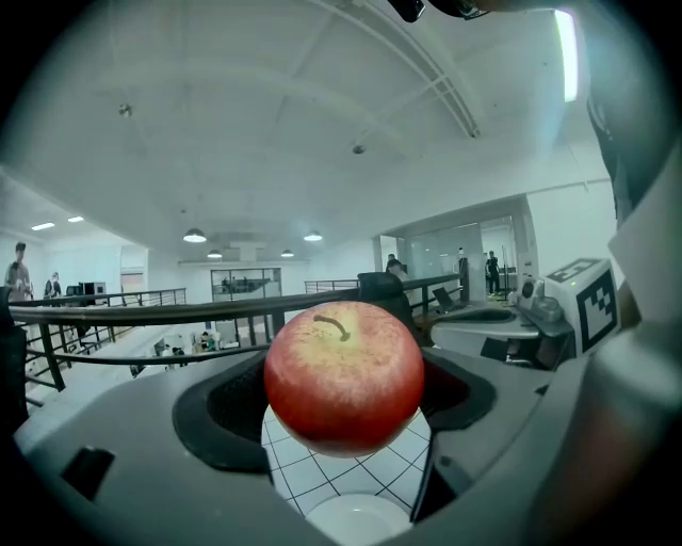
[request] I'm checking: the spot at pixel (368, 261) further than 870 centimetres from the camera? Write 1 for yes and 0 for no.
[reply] 0
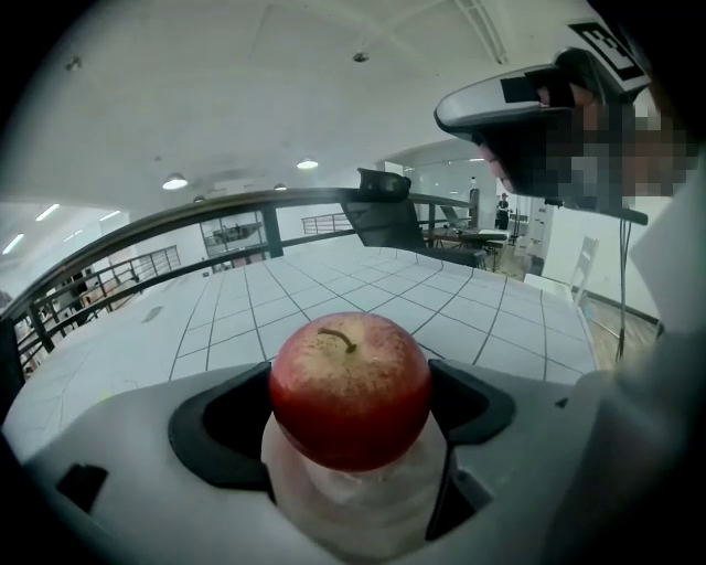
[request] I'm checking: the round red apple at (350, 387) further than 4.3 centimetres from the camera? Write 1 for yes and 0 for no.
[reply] 1
